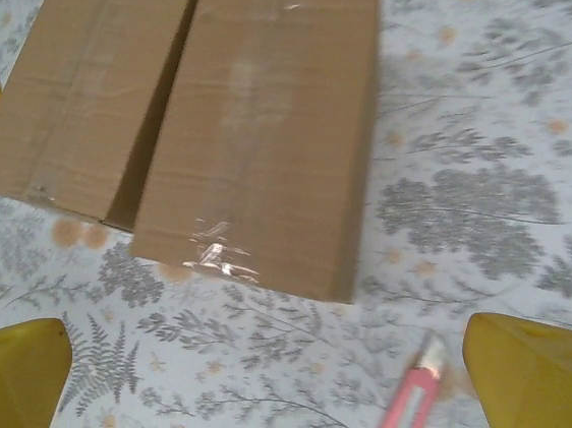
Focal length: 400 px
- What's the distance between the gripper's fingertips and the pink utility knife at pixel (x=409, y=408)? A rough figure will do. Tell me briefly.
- Approximately 12 inches.
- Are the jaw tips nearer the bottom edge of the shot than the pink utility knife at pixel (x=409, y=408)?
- No.
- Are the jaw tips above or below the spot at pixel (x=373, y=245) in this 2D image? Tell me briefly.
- The jaw tips appear below the spot at pixel (x=373, y=245) in the 2D image.
